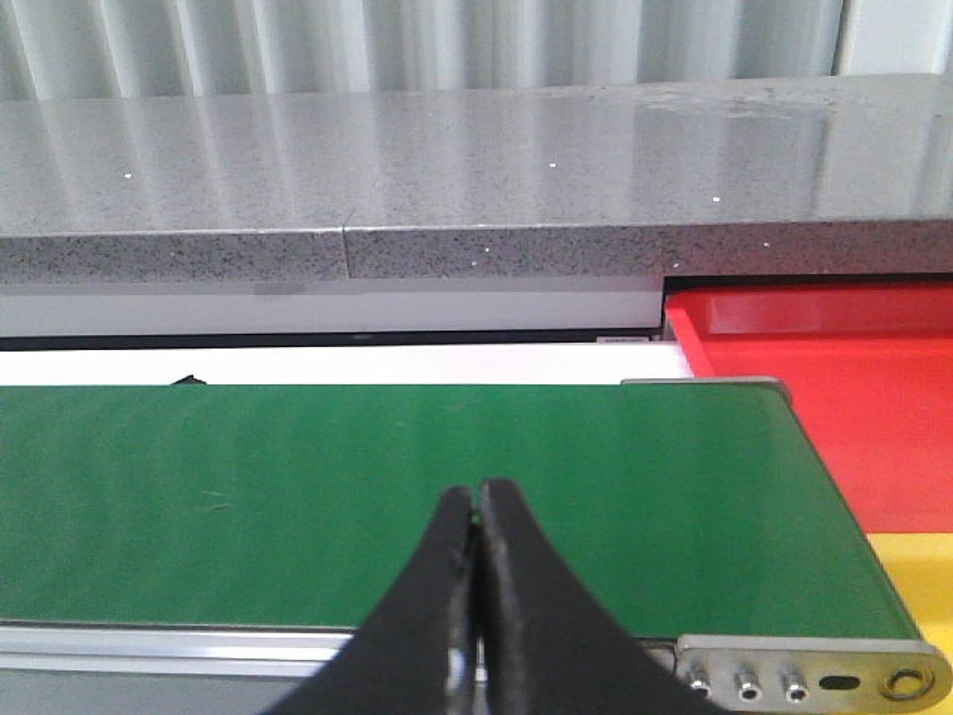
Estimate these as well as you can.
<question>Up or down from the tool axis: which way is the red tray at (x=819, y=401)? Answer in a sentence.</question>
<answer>To aim directly at the red tray at (x=819, y=401), the end effector must shift, in its own frame, down.</answer>
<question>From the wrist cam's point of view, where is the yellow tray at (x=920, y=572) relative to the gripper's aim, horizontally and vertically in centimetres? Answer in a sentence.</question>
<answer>The gripper is lined up with the yellow tray at (x=920, y=572) once it moves 18.0 centimeters to the right and 12.5 centimeters down.</answer>
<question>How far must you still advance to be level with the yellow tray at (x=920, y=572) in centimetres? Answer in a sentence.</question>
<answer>Counting only the direction the gripper points, the yellow tray at (x=920, y=572) is ahead of the jaw tips by 15.4 centimeters.</answer>
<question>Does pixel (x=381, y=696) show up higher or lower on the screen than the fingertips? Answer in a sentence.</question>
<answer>In the camera image, pixel (x=381, y=696) appears lower than the fingertips.</answer>
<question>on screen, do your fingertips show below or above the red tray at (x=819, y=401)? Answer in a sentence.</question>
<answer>In the camera image, the fingertips are below the red tray at (x=819, y=401).</answer>
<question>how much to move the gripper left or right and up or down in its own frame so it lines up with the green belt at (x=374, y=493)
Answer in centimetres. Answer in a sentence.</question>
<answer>The sideways and vertical offset from the gripper's axis to the green belt at (x=374, y=493) is 4.3 centimeters to the left and 8.9 centimeters down.</answer>
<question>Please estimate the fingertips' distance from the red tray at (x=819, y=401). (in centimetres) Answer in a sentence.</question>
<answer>The distance from the fingertips to the red tray at (x=819, y=401) is 40.9 centimeters.</answer>
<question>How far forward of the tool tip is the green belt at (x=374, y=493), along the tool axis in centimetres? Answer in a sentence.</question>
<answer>Along where the gripper points, the separation between its tips and the green belt at (x=374, y=493) is 15.3 centimeters.</answer>
